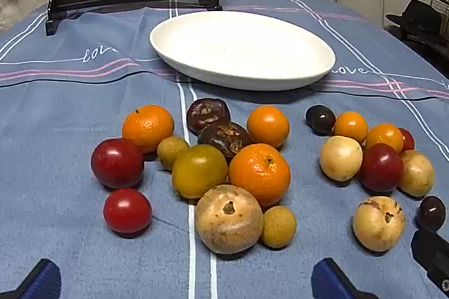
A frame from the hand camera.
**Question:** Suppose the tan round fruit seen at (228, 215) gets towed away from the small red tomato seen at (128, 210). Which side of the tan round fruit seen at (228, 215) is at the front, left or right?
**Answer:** right

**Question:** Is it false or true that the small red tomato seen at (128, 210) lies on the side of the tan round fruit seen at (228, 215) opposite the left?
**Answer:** false

